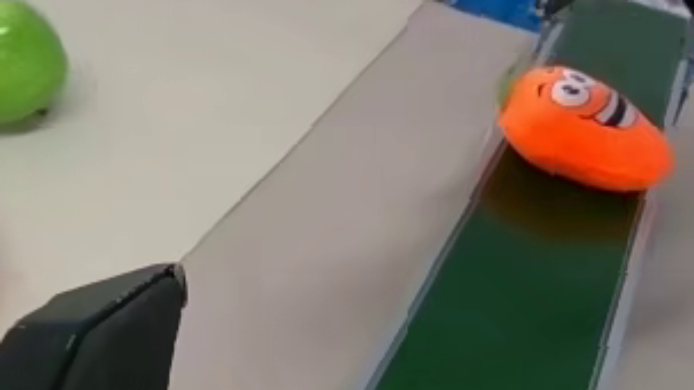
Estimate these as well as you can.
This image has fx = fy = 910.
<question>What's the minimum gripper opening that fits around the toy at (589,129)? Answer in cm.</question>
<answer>4.8 centimeters or so.</answer>
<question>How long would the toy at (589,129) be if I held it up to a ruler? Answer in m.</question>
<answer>0.087 meters or so.</answer>
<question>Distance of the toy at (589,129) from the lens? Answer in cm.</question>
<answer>I'd estimate 42.1 centimeters.</answer>
